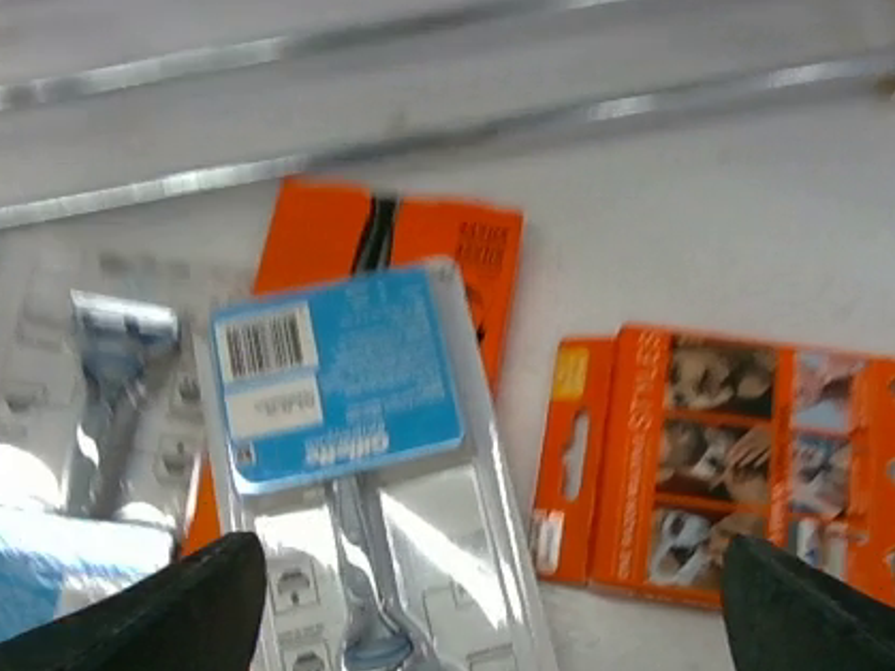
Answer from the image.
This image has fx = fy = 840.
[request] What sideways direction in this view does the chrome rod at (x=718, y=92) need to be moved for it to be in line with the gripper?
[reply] left
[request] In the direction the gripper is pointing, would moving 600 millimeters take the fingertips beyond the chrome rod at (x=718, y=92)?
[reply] yes
